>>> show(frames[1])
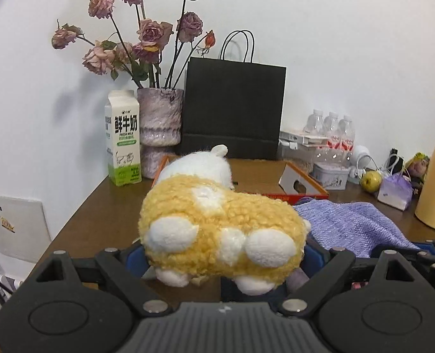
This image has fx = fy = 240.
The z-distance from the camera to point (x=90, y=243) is 33.1 cm.
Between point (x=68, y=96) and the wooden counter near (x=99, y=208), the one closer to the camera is the wooden counter near (x=99, y=208).
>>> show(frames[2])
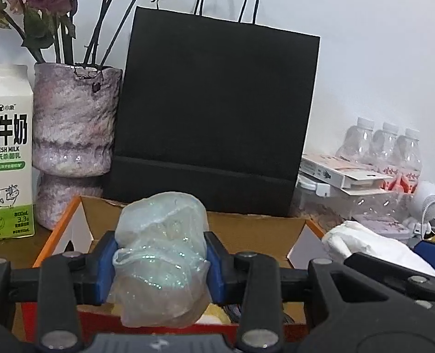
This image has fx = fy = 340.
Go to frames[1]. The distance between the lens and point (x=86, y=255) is 30.2 cm.
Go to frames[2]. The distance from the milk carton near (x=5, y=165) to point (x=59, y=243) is 14.1 cm.
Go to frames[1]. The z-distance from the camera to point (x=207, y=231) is 10.4 cm.
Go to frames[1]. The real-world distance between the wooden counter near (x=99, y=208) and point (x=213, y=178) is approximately 38.4 cm.
